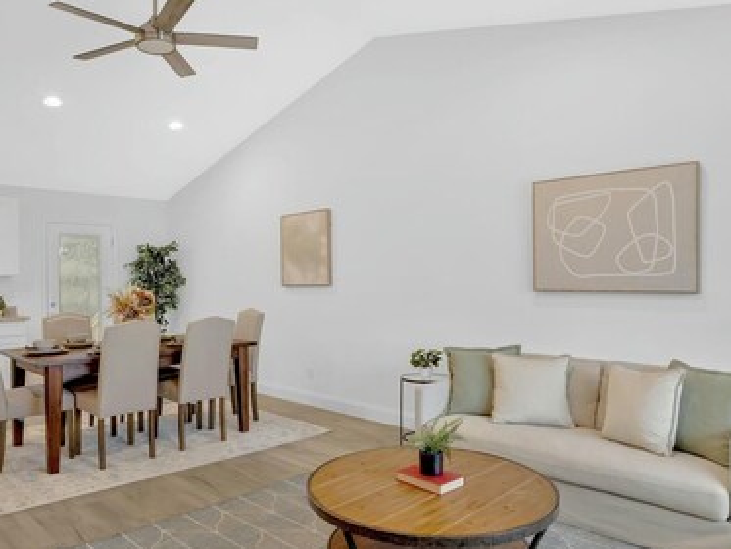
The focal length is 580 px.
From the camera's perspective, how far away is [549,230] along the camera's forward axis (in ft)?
13.6

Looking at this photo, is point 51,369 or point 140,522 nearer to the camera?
point 140,522

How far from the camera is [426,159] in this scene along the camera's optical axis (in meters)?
4.95

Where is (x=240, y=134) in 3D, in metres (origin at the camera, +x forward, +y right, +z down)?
(6.61, -1.43, -1.57)

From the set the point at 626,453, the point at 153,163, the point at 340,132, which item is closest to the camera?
the point at 626,453

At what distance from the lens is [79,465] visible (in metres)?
3.94

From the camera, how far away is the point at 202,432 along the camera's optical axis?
488 centimetres

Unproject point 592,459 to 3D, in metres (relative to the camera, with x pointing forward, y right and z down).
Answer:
(3.03, 1.18, 0.97)

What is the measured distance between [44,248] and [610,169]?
6406 mm

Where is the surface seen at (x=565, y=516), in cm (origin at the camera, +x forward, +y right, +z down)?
(313, 108, 132)

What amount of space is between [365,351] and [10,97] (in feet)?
12.7

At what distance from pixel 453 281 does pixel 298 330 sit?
2007 millimetres

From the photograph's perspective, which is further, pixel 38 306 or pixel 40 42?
pixel 38 306

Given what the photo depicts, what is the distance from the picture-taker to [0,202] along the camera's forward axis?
650cm

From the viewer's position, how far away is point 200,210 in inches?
296

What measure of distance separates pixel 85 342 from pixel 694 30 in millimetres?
4687

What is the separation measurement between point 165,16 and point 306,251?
302 cm

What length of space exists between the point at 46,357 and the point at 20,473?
79cm

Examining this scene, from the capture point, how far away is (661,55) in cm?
373

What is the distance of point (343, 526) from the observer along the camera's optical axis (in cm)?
207

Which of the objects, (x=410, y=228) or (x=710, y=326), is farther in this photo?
(x=410, y=228)

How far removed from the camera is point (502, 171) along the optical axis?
4464 mm

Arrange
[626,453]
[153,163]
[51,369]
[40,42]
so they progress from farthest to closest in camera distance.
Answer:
[153,163] → [40,42] → [51,369] → [626,453]
